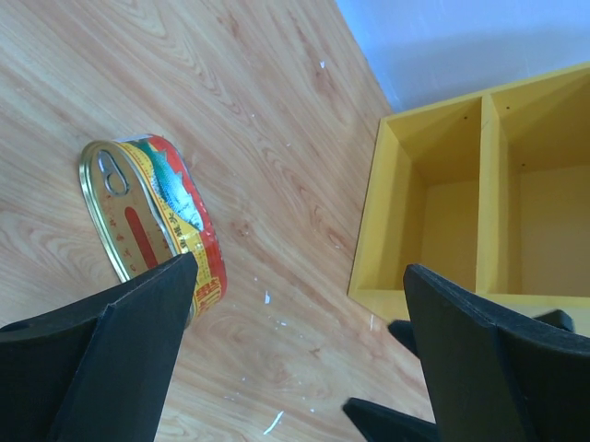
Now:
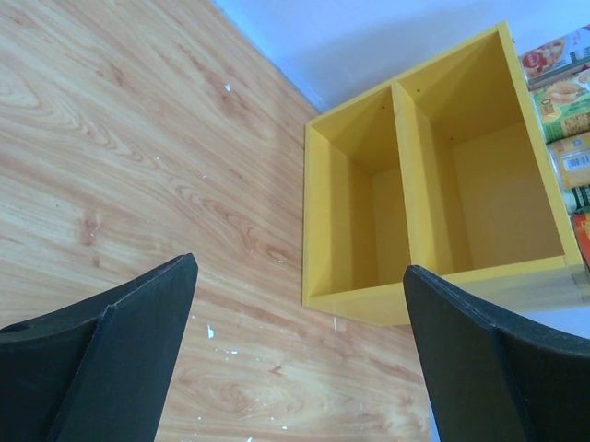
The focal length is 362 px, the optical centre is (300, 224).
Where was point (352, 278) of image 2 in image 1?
[395, 280]
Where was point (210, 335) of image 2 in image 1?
[266, 301]
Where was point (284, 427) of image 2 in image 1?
[312, 410]
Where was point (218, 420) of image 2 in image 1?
[259, 386]
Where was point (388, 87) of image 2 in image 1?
[478, 98]
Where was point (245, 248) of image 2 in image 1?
[310, 224]
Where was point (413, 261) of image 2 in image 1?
[478, 275]
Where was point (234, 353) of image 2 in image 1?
[283, 324]
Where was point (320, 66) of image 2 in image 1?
[407, 65]
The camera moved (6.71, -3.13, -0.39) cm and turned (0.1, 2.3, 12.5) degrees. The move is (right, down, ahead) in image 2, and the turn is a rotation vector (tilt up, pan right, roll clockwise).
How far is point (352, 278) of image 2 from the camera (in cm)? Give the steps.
Same point in image 1: (395, 280)
Lens distortion: small
Without the rotation = (395, 280) rotated by (-0.1, -2.3, -12.5) degrees = (390, 260)
Parallax in x = 390 - 352 = 38 px
Pixels from centre = 390 - 300 = 90 px
Depth = (focal length * move right - pixels from centre * move ahead) / parallax = (362 * 6.71 - 90 * (-0.39)) / 38 = (2429.02 - (-35.1)) / 38 = 2464.12 / 38 = 64.8 cm
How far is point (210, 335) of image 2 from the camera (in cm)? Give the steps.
Same point in image 1: (266, 301)
Lens distortion: small
Without the rotation = (266, 301) rotated by (-0.1, -2.3, -12.5) degrees = (269, 309)
Parallax in x = 269 - 210 = 59 px
Pixels from centre = 269 - 300 = -31 px
Depth = (focal length * move right - pixels from centre * move ahead) / parallax = (362 * 6.71 - (-31) * (-0.39)) / 59 = (2429.02 - 12.09) / 59 = 2416.93 / 59 = 41.0 cm
